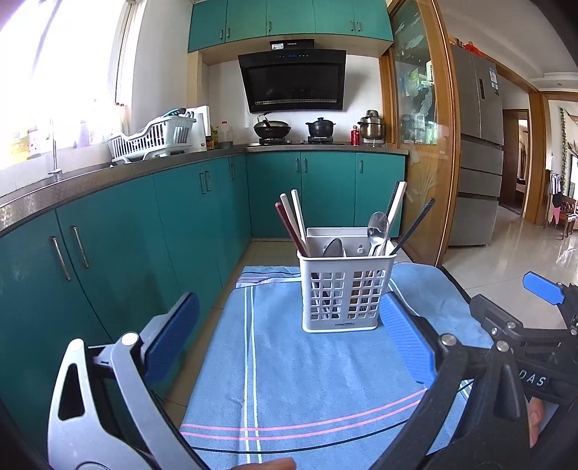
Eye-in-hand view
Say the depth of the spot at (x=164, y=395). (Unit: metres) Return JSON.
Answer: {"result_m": 0.53}
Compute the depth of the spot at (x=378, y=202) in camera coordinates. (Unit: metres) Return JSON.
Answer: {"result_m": 1.69}
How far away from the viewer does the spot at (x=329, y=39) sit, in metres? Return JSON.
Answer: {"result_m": 1.38}
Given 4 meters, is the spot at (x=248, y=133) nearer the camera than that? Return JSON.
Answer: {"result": true}
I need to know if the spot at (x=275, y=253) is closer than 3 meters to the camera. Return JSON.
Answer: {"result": true}
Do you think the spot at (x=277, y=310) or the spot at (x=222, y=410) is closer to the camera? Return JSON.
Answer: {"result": "spot at (x=222, y=410)"}
